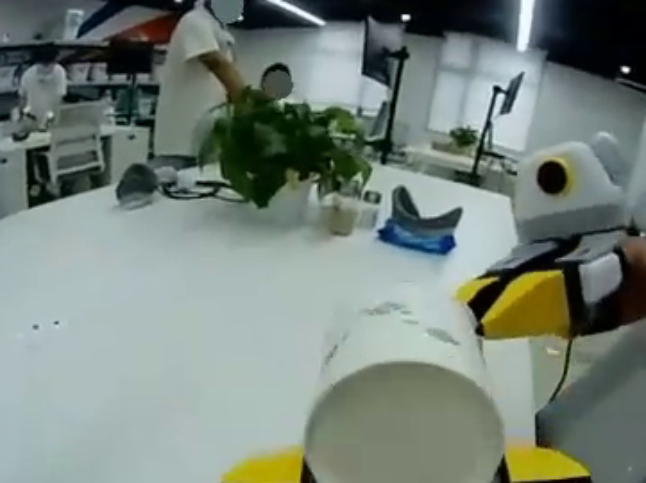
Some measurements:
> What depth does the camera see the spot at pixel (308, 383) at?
I'd estimate 16 inches.
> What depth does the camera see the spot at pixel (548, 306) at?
I'd estimate 6 inches.
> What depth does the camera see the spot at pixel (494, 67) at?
I'd estimate 187 inches.
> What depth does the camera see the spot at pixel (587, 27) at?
I'd estimate 129 inches.
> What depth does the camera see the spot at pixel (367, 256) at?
I'd estimate 30 inches.
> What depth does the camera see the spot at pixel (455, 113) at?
I'd estimate 201 inches.
